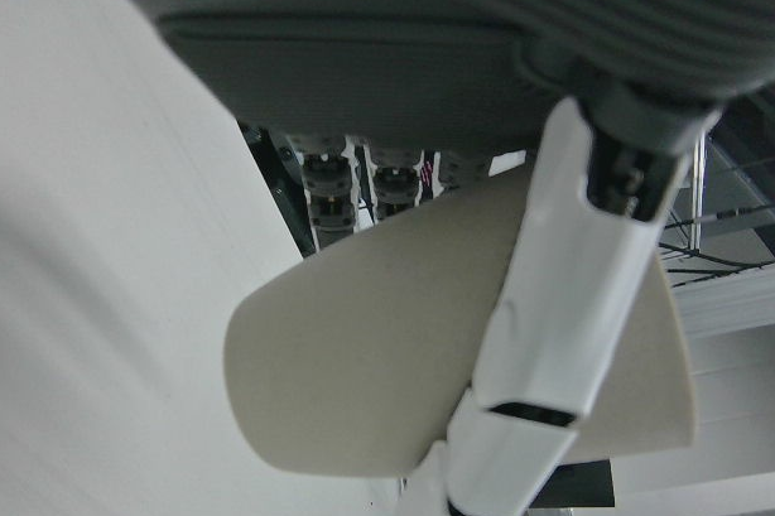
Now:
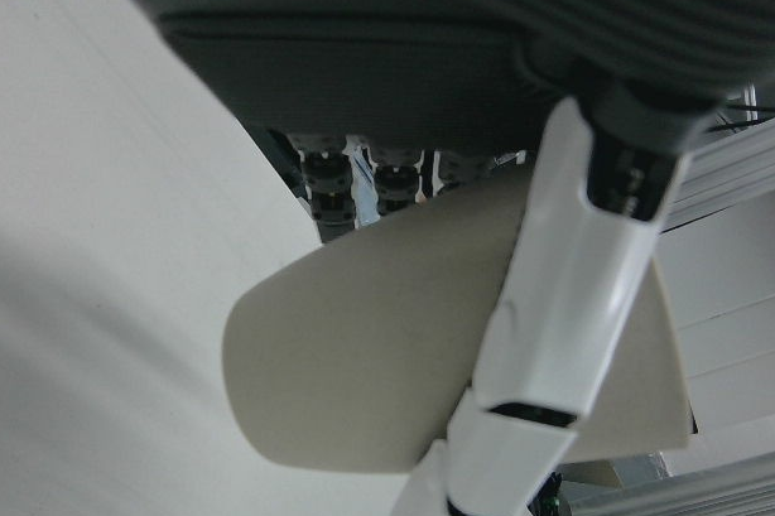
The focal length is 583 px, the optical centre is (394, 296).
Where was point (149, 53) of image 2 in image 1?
[216, 141]
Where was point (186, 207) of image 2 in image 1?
[232, 289]
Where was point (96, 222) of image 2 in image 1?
[172, 313]
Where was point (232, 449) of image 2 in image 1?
out of view
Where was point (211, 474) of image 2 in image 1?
out of view
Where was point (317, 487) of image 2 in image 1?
out of view
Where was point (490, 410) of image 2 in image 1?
on the gripper
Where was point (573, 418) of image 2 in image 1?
on the gripper
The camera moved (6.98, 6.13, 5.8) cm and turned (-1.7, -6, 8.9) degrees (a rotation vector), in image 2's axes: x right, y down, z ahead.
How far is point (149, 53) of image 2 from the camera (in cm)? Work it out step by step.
Match in image 1: (216, 141)
Lens distortion: small
Without the rotation = (216, 141) rotated by (1.7, 6, -8.9) degrees = (257, 151)
Parallax in x = 257 - 149 = 108 px
Pixels from centre = 257 - 394 = -137 px
Depth = (focal length · move right - pixels from centre · move ahead) / parallax = (583 · 6.98 - (-137) · 5.8) / 108 = (4069.34 - (-794.6)) / 108 = 4863.94 / 108 = 45.0 cm
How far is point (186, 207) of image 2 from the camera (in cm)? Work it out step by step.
Match in image 1: (232, 289)
Lens distortion: small
Without the rotation = (232, 289) rotated by (1.7, 6, -8.9) degrees = (295, 292)
Parallax in x = 295 - 186 = 109 px
Pixels from centre = 295 - 394 = -99 px
Depth = (focal length · move right - pixels from centre · move ahead) / parallax = (583 · 6.98 - (-99) · 5.8) / 109 = (4069.34 - (-574.2)) / 109 = 4643.54 / 109 = 42.6 cm
